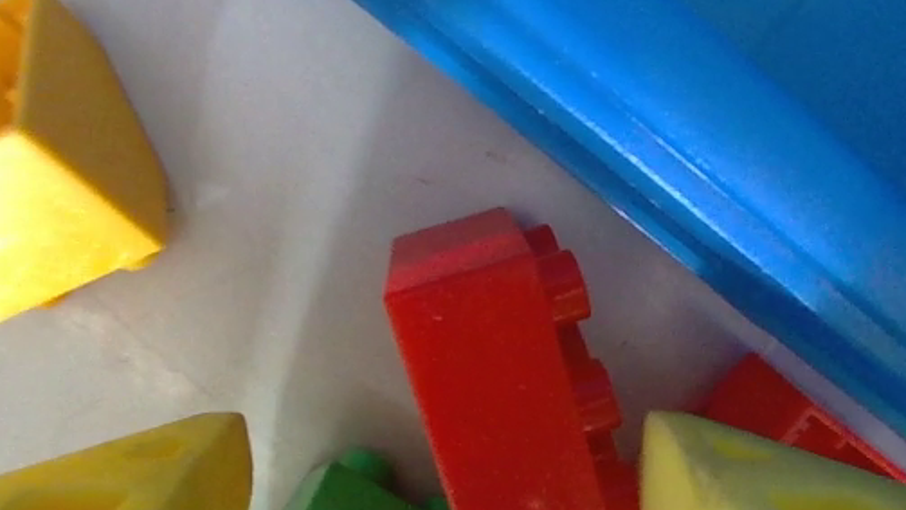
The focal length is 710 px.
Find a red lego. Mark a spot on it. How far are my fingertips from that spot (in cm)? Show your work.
Where the fingertips would meet: pixel (446, 448), depth ≈ 9.4 cm
Red lego: pixel (485, 298), depth ≈ 8.5 cm
Ahead = object depth - fingertip depth = 8.5 - 9.4 = -0.9 cm
Right of the fingertips ≈ 0.5 cm
Down from the fingertips ≈ -2.1 cm
Distance = √(ahead² + right² + down²) = √((-0.9)² + 0.5² + (-2.1)²) = 2.3 cm
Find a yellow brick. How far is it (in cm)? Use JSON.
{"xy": [17, 186], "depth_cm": 8.7}
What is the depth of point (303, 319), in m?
0.118
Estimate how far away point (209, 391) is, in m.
0.120
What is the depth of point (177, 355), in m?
0.119
